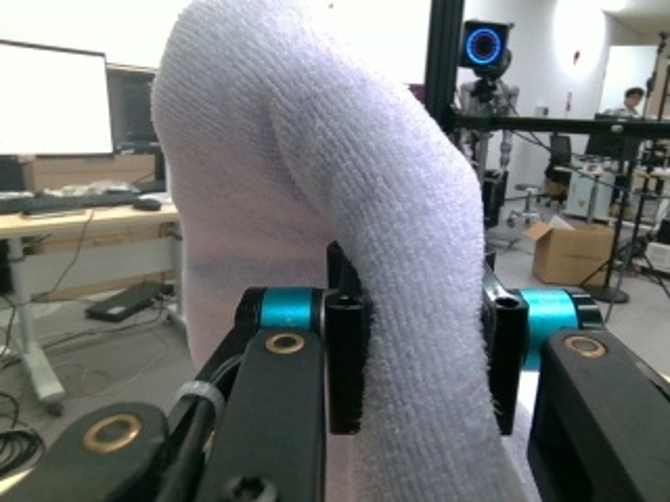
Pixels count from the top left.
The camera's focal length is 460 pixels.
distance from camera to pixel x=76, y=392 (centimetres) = 162.0
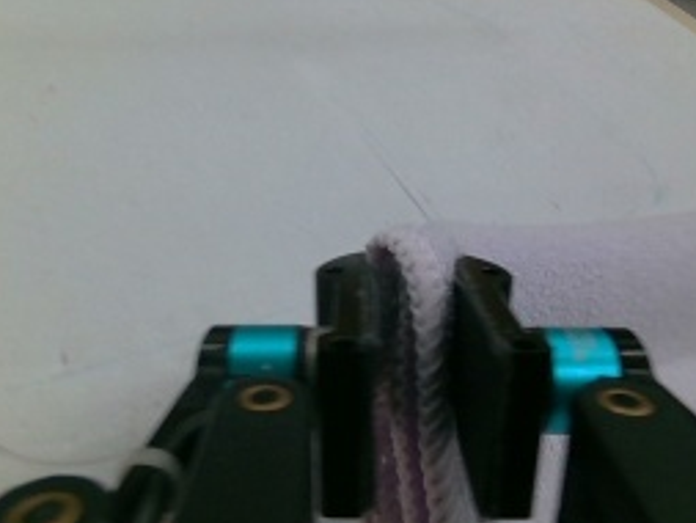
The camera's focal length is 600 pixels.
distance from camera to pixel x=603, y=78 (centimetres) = 33.2
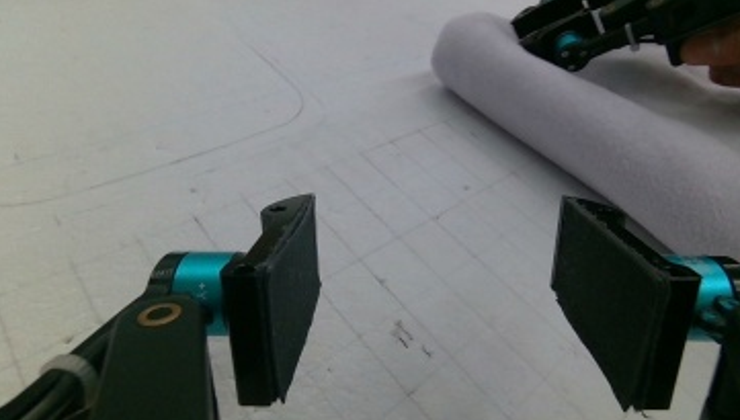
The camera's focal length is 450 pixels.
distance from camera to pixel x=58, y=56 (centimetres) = 22.2
